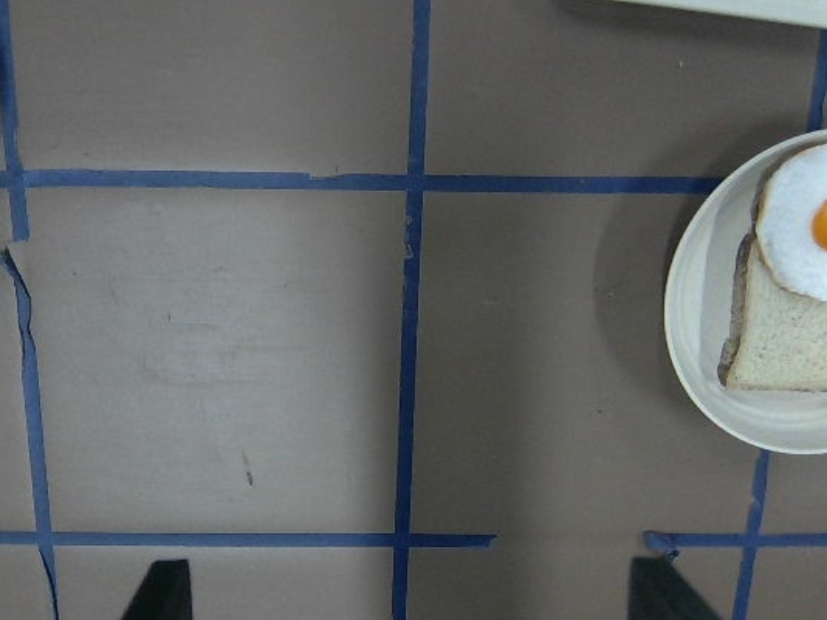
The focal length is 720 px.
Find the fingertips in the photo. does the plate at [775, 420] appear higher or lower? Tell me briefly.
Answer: The plate at [775, 420] is higher in the photo.
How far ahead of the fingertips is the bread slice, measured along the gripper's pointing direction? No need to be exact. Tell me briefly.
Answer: About 0.29m.
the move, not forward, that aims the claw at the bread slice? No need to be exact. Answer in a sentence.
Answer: Jog 0.25m to the right and 0.01m up.
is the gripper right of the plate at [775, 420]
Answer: No
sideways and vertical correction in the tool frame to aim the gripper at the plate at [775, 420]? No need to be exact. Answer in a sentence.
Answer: Go 0.26m to the right and 0.04m down.
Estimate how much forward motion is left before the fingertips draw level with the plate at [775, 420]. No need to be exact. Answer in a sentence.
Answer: That'd be 0.30m.
